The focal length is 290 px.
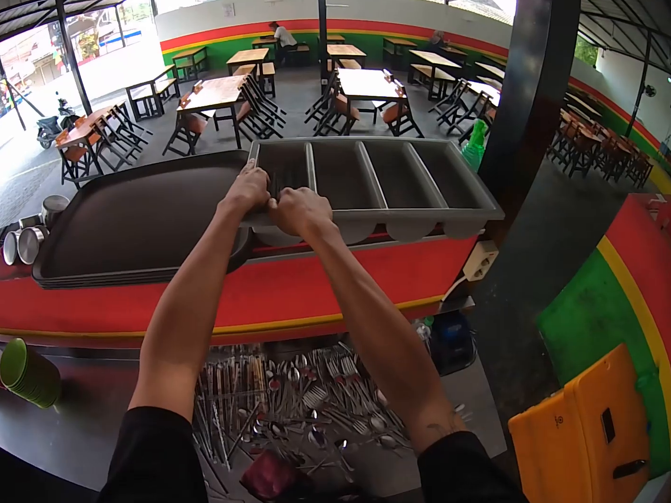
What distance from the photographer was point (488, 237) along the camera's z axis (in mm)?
633

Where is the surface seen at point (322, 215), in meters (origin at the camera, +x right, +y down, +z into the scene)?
(-0.019, -0.050, 0.408)

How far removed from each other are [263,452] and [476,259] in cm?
71.1

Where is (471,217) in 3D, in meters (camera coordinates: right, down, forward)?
(0.256, -0.063, 0.502)

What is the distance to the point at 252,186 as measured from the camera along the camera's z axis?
0.44 metres

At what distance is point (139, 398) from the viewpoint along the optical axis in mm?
202

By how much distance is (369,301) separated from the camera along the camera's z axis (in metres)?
0.34

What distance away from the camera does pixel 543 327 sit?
186.1 centimetres

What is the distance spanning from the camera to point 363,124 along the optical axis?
3.69m

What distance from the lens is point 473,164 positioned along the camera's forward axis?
25.52 inches

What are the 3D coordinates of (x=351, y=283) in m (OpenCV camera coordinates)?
(0.020, 0.038, 0.353)

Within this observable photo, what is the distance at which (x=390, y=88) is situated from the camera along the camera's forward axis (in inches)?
117.83

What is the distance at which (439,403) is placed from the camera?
272mm
